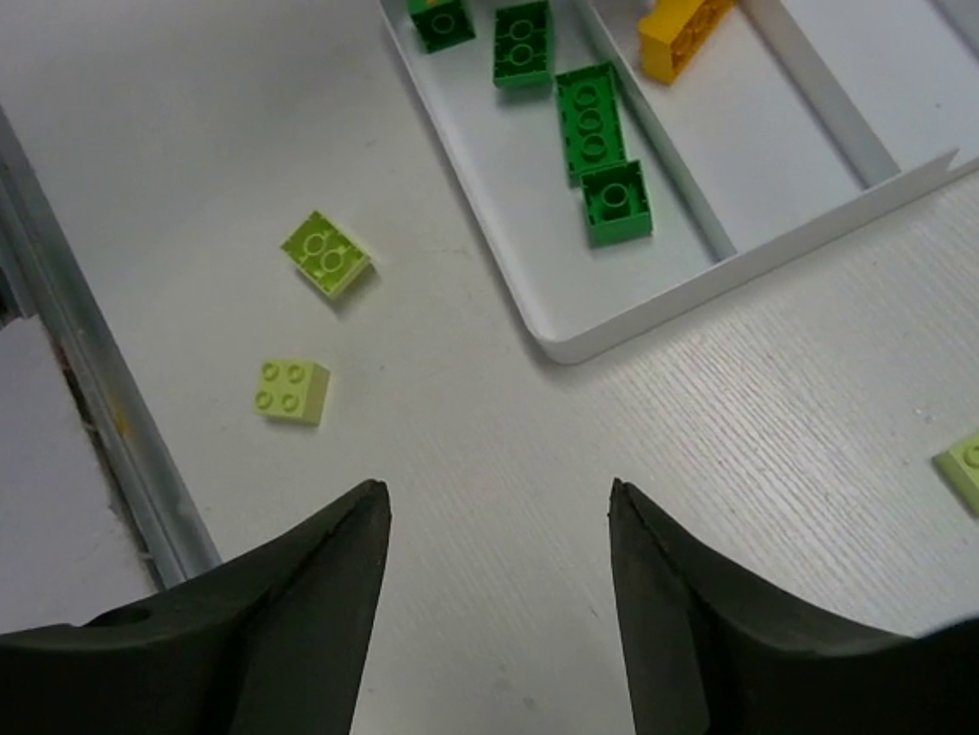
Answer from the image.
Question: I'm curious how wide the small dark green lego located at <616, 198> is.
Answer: 31 mm.

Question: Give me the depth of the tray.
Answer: 345 mm.

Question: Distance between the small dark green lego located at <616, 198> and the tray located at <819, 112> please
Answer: 114 mm.

